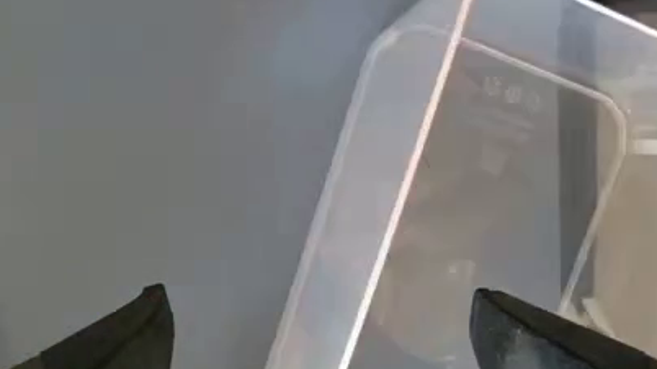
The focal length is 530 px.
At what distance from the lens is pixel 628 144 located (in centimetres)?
24.1

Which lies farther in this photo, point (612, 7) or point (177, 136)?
point (612, 7)

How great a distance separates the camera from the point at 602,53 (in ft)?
0.760

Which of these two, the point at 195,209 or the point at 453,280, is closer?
the point at 195,209

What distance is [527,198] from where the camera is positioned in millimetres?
229

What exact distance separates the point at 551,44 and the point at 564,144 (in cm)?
4.1

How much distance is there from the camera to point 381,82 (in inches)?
7.65

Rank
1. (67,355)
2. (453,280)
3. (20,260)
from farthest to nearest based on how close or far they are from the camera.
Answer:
(453,280) → (20,260) → (67,355)

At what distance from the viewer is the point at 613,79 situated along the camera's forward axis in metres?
0.235

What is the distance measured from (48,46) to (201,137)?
0.059 m

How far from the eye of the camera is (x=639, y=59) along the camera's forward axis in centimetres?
23.5

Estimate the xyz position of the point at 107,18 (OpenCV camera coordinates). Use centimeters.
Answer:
(-7.5, -5.6, 17.7)

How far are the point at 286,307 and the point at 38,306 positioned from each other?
0.091 metres

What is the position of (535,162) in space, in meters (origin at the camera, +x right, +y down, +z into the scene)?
(0.084, -0.009, 0.228)

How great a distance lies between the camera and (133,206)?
0.184 metres

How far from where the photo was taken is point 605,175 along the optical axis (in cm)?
24.0

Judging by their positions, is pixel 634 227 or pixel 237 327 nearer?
pixel 237 327

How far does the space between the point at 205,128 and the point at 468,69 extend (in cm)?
10.5

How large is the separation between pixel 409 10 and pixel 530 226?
102 mm

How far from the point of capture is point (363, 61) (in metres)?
0.203

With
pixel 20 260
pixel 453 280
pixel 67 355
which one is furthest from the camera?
pixel 453 280

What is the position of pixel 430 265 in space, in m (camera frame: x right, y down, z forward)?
(0.041, 0.033, 0.219)

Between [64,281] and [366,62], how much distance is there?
136mm
